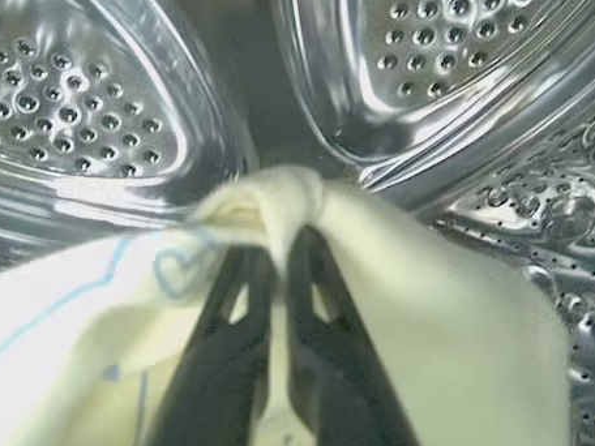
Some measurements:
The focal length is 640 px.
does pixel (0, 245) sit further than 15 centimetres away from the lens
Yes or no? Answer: Yes.
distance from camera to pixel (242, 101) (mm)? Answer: 343 millimetres.
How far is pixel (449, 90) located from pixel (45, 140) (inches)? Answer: 9.1 inches.
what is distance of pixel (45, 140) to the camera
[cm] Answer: 35.8 centimetres.
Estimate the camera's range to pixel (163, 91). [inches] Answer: 13.4 inches.
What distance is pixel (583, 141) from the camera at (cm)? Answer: 32.4 centimetres.
